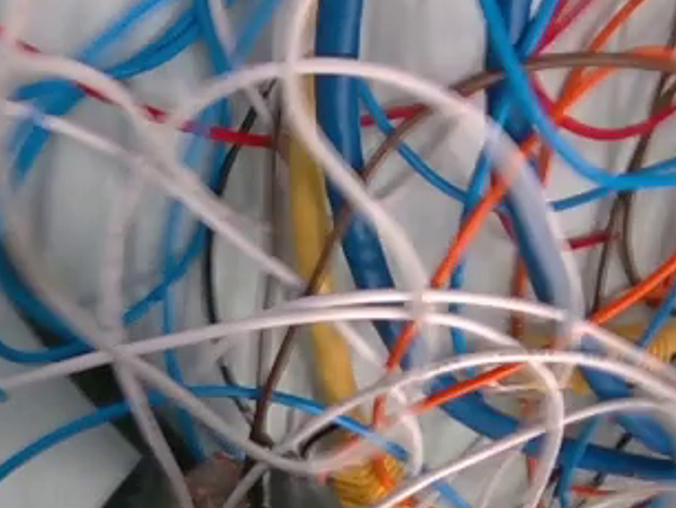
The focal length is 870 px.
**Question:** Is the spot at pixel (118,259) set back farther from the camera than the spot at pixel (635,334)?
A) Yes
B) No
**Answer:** B

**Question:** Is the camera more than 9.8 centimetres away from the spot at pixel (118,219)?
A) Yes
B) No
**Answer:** A

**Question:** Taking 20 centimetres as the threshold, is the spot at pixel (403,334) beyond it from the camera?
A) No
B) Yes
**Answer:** A

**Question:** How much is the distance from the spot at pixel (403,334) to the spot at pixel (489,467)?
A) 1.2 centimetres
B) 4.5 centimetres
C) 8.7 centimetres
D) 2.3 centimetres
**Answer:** B

